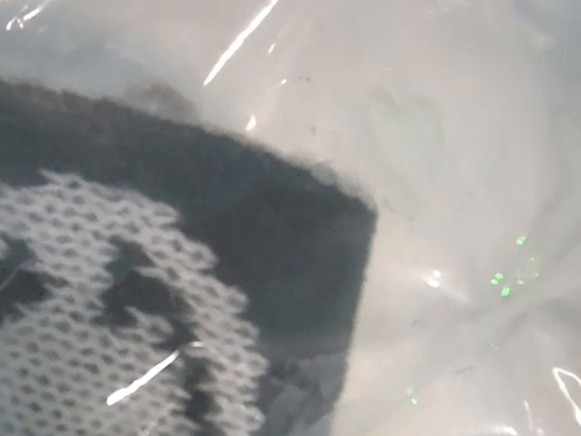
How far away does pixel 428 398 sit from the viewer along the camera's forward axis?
18.0cm

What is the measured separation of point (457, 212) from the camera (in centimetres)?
20.6

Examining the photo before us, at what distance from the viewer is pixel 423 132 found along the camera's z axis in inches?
8.11

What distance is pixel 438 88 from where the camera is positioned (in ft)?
0.711
